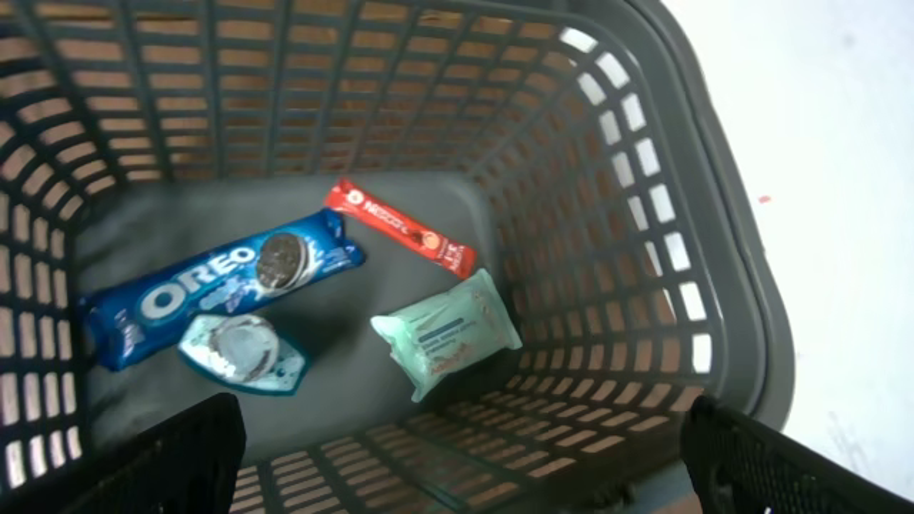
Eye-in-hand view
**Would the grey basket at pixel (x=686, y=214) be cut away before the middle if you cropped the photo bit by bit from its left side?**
no

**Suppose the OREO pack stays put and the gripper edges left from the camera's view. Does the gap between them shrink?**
yes

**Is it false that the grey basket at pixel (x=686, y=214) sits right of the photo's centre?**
no

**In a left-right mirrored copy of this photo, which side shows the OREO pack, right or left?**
right

